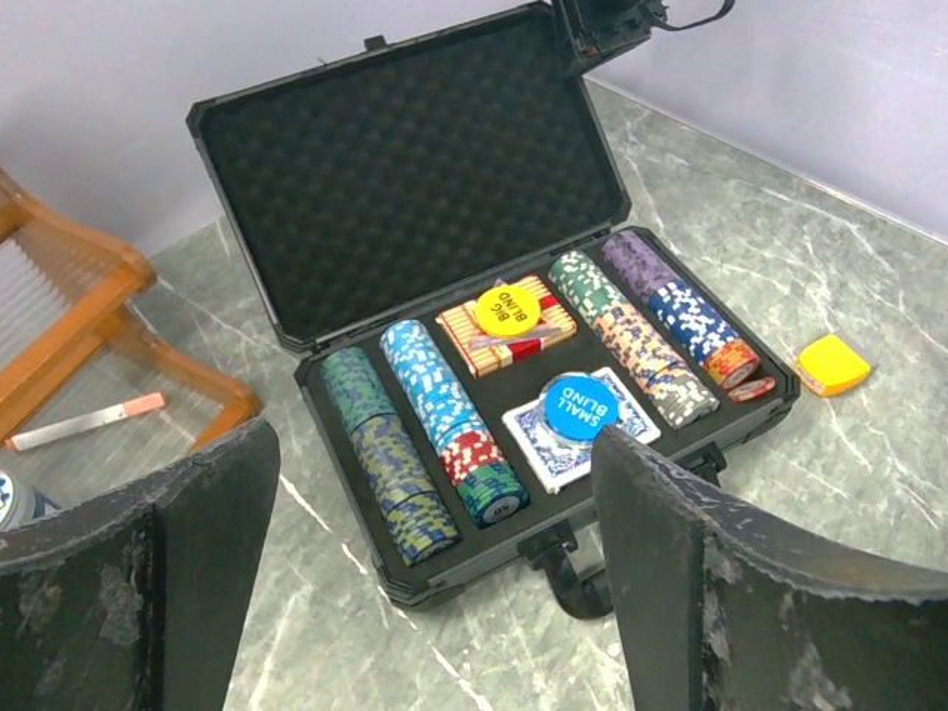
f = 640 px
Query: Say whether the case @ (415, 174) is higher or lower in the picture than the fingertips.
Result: In the picture, the case @ (415, 174) appears higher than the fingertips.
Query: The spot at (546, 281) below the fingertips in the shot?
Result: No.
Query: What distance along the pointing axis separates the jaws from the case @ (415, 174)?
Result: 39.1 centimeters from the fingertips.
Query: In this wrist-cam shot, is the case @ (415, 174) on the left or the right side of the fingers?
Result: Easy: left.
